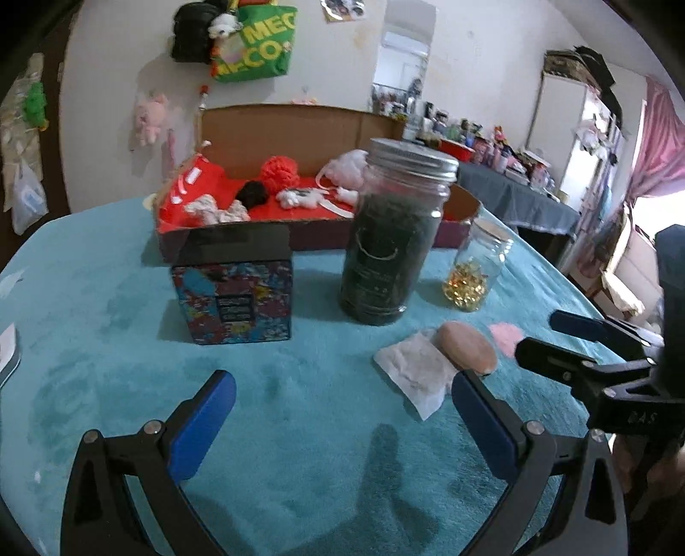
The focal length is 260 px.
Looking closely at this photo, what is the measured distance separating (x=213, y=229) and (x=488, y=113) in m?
1.848

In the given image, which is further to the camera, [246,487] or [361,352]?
[361,352]

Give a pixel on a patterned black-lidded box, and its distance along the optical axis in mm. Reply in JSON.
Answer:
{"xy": [236, 300], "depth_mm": 139}

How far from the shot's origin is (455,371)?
0.522 ft

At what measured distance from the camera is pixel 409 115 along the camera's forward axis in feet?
3.711

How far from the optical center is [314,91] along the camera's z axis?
96.7 cm

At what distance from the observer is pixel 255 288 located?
137 mm

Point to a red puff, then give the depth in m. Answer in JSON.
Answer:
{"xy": [278, 171], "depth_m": 0.334}

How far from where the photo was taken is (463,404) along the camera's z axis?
9.4 centimetres

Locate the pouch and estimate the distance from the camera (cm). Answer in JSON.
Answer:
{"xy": [415, 368], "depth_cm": 15.8}

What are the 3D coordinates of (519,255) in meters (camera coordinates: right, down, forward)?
(0.285, -0.066, 0.353)

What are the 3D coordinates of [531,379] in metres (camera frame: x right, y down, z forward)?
(0.156, 0.068, 0.169)

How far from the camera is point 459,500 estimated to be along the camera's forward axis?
100 mm

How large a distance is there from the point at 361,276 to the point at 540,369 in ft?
0.416

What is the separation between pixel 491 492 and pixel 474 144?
1.415 m

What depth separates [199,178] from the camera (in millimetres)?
308

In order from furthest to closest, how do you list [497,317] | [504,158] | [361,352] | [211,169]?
[504,158] > [211,169] > [497,317] > [361,352]

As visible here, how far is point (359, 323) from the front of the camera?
19.4 centimetres

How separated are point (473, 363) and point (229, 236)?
17.6cm
